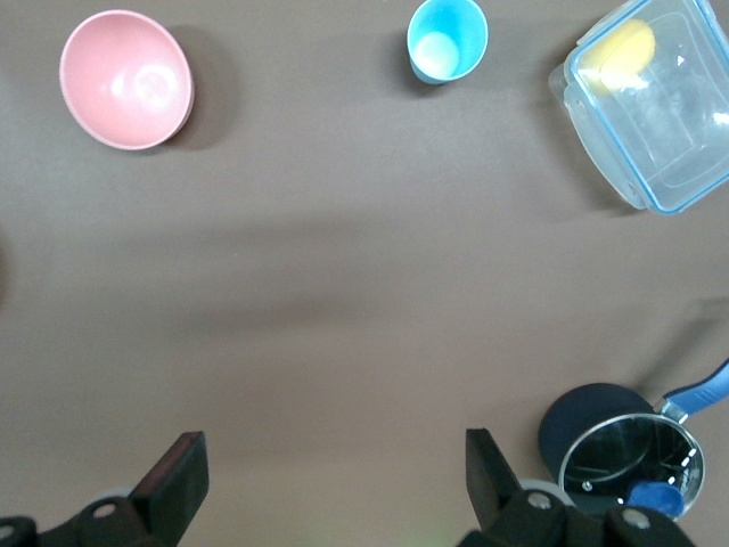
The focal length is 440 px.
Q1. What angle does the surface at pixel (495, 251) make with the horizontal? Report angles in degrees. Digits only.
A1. 0

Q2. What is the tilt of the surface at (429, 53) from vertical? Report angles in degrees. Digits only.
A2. 83

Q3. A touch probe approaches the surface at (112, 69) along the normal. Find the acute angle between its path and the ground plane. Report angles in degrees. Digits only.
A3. 60

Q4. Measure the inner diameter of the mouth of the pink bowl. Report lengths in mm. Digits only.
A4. 129

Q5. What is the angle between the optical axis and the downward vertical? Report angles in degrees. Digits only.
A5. 13

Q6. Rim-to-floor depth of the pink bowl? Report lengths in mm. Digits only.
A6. 36

